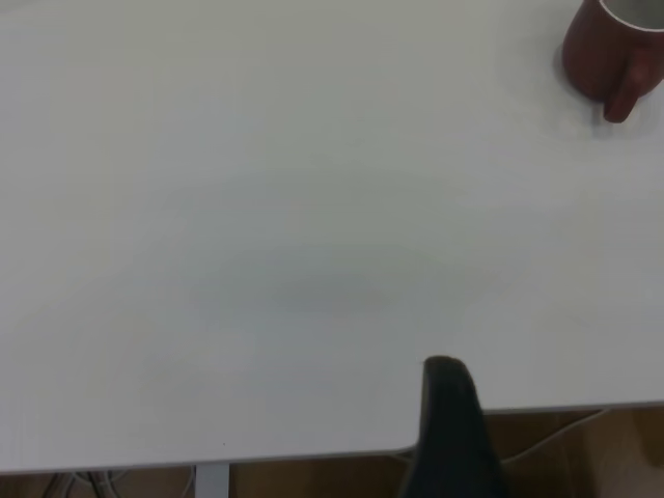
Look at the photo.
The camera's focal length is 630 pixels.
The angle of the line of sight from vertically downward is 26°.
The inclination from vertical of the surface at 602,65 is 2°.
